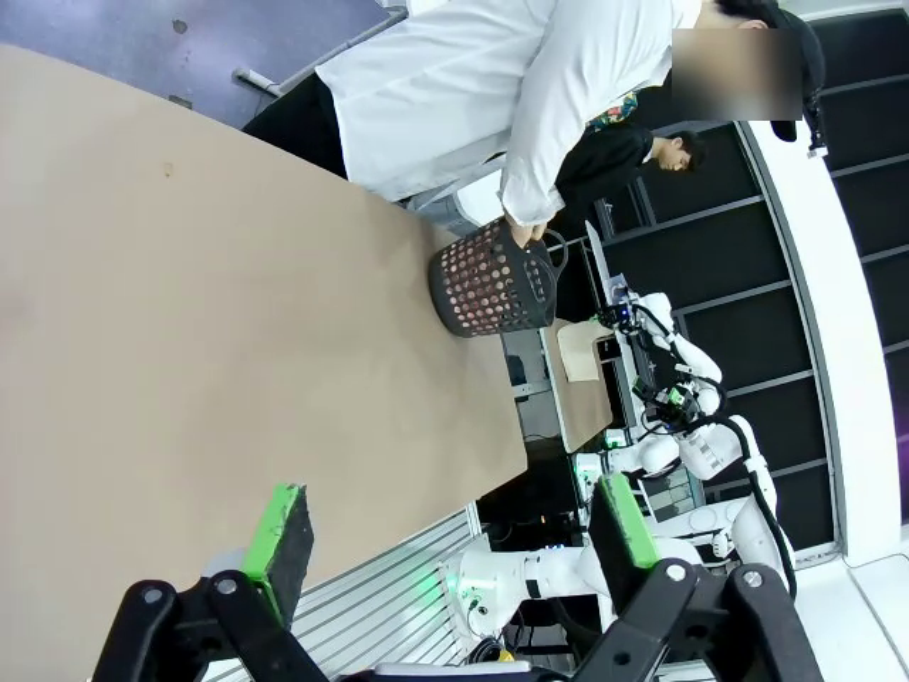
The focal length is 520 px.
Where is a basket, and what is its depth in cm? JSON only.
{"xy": [492, 283], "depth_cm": 94.2}
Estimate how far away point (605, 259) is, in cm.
469.8
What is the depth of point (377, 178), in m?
0.90
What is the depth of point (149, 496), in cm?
40.3
